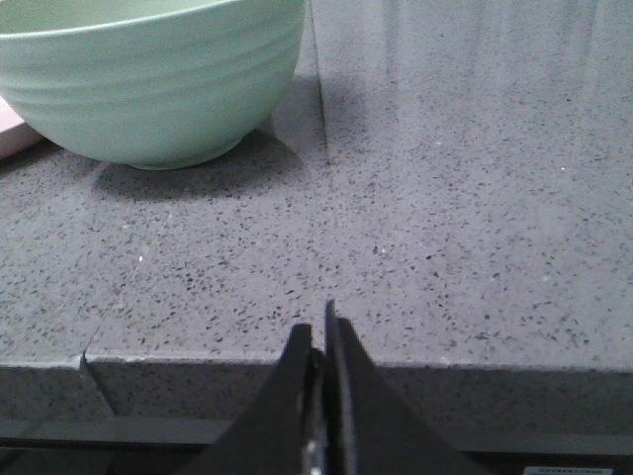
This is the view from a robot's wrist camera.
At what distance from the camera does the bowl at (147,85) appear?
0.226 m.
I want to know how far point (319,299) is from the camera.
0.197 m.
Point (144,112) is less than 0.59 m from camera, true? (yes/no)
Yes.
How much more depth does point (456,208) have than point (315,296)?
0.039 m.
What distance separates point (315,296) from the bowl at (147,85)?
0.124 m.
